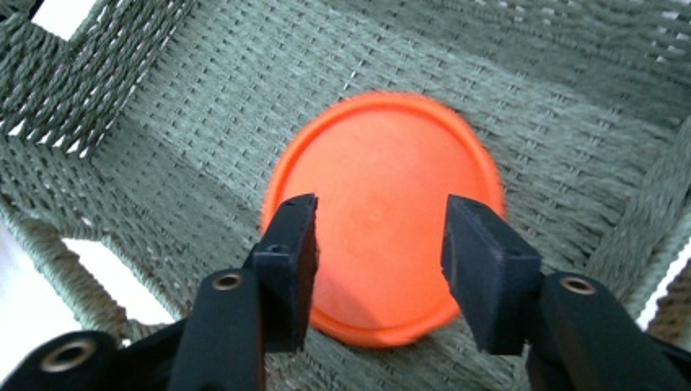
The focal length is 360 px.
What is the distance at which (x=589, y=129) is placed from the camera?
200 mm

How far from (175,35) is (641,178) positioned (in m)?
0.373

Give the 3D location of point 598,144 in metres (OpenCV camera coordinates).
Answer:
(0.143, -0.029, 0.198)

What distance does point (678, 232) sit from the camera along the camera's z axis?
4.88 inches

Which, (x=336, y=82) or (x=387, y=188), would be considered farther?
(x=336, y=82)

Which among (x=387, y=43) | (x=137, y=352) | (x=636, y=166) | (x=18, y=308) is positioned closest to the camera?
(x=137, y=352)

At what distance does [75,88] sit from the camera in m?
0.286

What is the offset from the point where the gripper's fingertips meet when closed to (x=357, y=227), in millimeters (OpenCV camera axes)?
(-1, 13, 103)

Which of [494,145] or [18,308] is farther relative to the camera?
[18,308]

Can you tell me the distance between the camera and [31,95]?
0.868 ft

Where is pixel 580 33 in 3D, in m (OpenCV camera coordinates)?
(0.137, -0.094, 0.203)

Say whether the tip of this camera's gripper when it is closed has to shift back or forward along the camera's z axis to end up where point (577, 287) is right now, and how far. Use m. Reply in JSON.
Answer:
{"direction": "back", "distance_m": 0.046}

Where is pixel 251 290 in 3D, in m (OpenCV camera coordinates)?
(-0.017, 0.018, 0.066)

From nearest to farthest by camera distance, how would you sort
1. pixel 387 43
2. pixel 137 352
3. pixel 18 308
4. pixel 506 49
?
pixel 137 352, pixel 506 49, pixel 387 43, pixel 18 308

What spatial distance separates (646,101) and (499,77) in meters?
0.078

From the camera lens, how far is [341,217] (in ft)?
0.721

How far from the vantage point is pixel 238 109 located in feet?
0.938

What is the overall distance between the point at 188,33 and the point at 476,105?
26.5 centimetres

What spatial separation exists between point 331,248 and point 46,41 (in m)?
0.255

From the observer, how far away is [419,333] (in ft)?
0.618

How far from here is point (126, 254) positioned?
20.4 cm

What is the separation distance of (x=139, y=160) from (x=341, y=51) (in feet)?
0.650

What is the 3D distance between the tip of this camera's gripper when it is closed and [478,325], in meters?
0.045

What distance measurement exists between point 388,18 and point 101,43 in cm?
22.9

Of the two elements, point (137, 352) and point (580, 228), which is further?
point (580, 228)

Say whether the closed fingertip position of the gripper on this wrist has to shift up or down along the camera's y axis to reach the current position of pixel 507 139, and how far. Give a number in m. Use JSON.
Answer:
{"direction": "up", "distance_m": 0.041}

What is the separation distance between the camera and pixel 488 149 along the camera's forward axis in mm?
217
